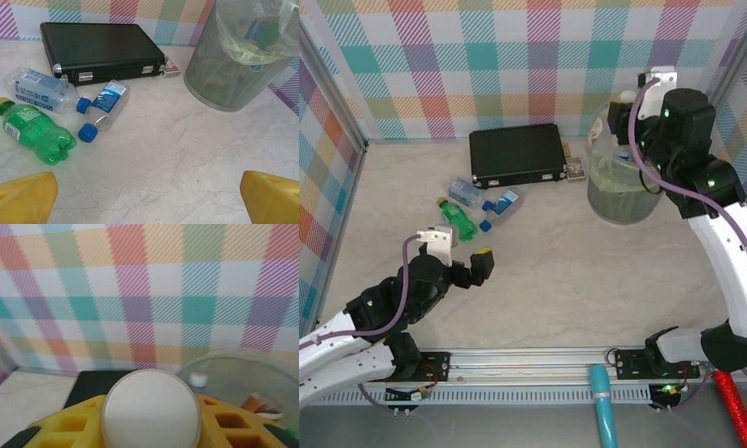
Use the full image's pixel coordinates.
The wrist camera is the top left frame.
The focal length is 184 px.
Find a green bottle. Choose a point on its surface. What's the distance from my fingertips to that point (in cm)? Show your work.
Where the fingertips would meet: at (148, 181), depth ≈ 9.3 cm
Green bottle: at (35, 133), depth ≈ 28.7 cm
Forward = object depth - fingertip depth = 28.7 - 9.3 = 19.4 cm
Right of the fingertips ≈ -17.7 cm
Down from the fingertips ≈ -0.3 cm
Straight-line distance = sqrt(forward^2 + right^2 + down^2) = sqrt(19.4^2 + (-17.7)^2 + (-0.3)^2) = 26.3 cm
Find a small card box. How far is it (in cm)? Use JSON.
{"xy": [171, 70], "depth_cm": 56.4}
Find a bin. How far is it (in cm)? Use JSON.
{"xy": [233, 65], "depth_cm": 40.8}
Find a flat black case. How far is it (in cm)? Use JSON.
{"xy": [100, 52], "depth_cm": 45.3}
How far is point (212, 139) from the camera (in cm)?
44.3
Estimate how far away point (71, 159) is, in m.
0.328
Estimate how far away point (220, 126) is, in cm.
48.2
